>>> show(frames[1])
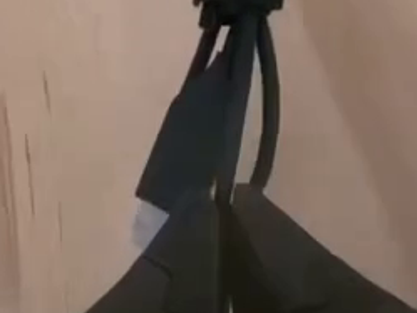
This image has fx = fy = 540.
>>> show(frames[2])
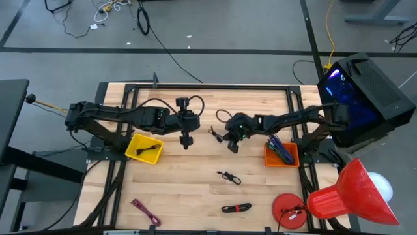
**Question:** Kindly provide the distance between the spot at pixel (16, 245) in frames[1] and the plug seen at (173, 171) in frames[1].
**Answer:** 3.0 inches

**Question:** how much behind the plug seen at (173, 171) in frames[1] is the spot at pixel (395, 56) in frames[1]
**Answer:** 1.8 inches

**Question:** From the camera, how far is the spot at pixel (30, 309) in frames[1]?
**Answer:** 6.5 inches

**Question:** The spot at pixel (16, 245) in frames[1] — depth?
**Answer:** 6.8 inches

